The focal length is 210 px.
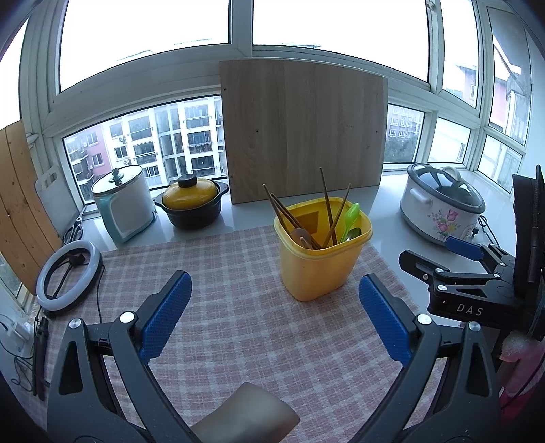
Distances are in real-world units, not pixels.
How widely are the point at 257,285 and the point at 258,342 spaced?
0.117m

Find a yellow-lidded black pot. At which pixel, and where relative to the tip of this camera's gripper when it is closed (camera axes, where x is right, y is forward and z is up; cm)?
(191, 204), offset (-19.4, 34.3, 6.0)

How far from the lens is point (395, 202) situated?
63.4cm

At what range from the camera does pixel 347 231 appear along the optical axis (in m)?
0.348

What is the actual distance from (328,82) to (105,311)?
805 millimetres

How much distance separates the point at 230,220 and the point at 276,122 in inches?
11.74

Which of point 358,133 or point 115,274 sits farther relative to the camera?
point 358,133

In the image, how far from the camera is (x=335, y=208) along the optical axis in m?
0.374

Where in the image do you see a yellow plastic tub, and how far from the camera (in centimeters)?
(320, 269), 29.1 centimeters

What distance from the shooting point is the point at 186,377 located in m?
0.228

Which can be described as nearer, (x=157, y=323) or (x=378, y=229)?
(x=157, y=323)

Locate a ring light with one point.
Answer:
(68, 273)

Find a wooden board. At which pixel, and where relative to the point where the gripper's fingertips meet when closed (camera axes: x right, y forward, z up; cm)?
(303, 136), offset (8.9, 44.7, 26.4)

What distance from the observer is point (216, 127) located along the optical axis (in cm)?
61.6

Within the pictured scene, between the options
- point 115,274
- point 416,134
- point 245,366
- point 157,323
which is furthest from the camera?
point 416,134

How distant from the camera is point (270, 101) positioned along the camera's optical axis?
50.7cm

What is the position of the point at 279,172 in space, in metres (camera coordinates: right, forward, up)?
(0.018, 0.611, 0.125)

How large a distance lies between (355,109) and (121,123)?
757 mm

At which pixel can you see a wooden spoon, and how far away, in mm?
(301, 236), 324 mm

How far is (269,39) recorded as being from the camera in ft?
1.592

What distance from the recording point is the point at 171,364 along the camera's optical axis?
240 mm

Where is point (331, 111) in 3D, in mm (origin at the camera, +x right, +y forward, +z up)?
(177, 560, 314)

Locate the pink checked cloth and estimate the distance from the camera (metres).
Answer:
(238, 324), 0.315 metres
